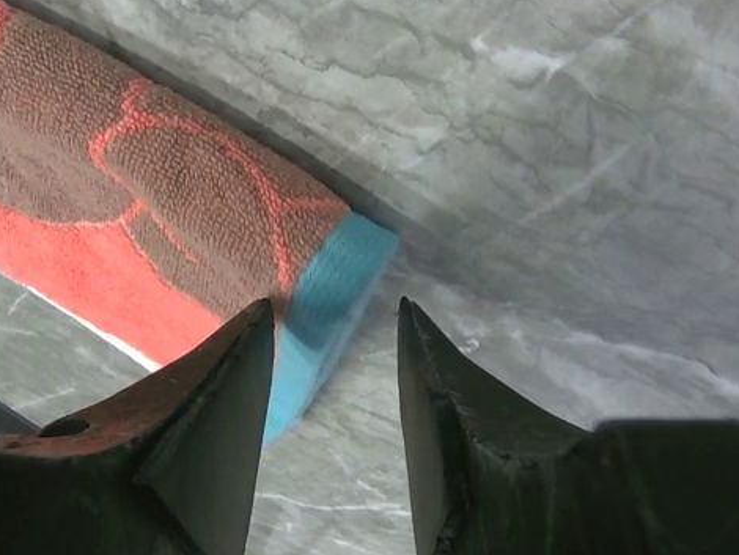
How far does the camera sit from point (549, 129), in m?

I'd say 0.120 m.

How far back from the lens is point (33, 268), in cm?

21.3 cm or so.

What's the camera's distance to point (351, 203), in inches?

6.0 in, roughly.

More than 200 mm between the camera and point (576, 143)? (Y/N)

N.

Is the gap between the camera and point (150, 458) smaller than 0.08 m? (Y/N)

Y.

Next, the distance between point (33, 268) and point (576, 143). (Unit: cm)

roughly 18.4 cm

